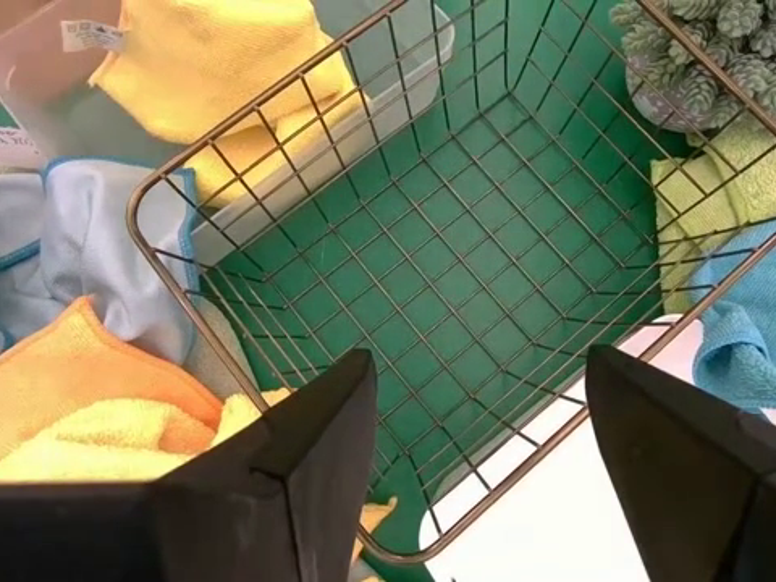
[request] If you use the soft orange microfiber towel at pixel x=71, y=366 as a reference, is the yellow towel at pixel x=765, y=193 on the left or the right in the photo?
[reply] right
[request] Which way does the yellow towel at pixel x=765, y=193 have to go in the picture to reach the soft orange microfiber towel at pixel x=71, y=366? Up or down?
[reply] down
